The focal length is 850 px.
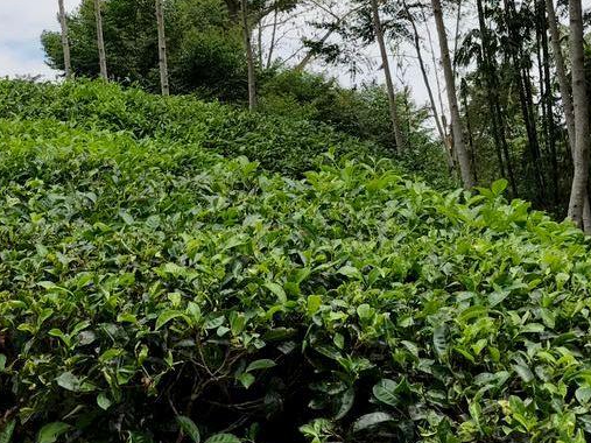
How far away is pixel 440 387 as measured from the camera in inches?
85.7

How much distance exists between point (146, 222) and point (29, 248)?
425mm

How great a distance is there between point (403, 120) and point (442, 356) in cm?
2609

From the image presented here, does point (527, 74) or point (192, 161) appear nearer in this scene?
point (192, 161)

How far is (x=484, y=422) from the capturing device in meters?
2.01

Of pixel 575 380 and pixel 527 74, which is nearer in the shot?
pixel 575 380

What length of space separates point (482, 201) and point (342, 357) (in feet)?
5.40

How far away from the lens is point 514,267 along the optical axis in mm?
2684

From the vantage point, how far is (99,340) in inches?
91.1

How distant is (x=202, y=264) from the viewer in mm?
2478

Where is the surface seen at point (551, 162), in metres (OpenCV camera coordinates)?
(4.58, -1.11, 16.02)

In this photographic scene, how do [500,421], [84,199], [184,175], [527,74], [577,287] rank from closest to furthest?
[500,421] → [577,287] → [84,199] → [184,175] → [527,74]

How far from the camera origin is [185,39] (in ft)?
84.6

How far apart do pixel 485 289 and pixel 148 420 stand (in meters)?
1.05

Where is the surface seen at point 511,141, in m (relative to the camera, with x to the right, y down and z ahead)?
(4.99, -1.92, 20.60)

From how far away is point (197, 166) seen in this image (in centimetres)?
461

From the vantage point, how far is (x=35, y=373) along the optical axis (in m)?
2.28

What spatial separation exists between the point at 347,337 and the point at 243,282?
13.6 inches

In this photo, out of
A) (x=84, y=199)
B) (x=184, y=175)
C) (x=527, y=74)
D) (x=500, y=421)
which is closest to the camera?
(x=500, y=421)

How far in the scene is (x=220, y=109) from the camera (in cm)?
1202

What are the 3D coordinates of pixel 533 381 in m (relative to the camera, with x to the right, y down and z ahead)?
(0.56, 0.38, 2.14)

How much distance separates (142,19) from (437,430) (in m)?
27.7
